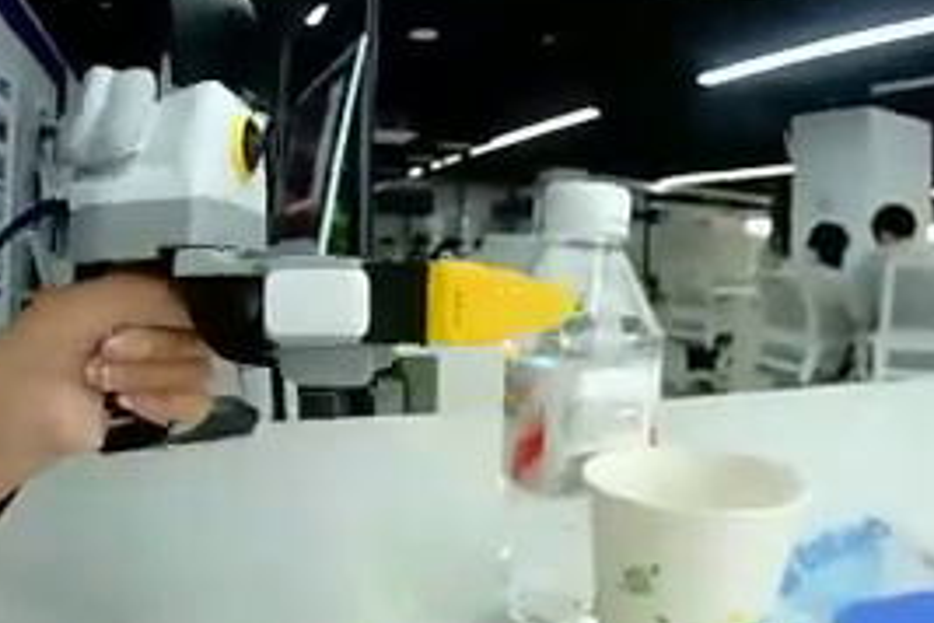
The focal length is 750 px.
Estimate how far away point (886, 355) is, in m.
2.805
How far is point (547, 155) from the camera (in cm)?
525.3
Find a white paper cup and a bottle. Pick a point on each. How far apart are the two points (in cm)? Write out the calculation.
White paper cup: pixel (694, 523), depth ≈ 19.5 cm
Bottle: pixel (582, 390), depth ≈ 25.7 cm
Offset across the image ≈ 4.2 cm
Depth offset = 25.7 − 19.5 = 6.2 cm
Distance = √(offset across the image² + depth offset²) = √(4.2² + 6.2²) = 7.5 cm
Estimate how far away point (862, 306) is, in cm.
309.6
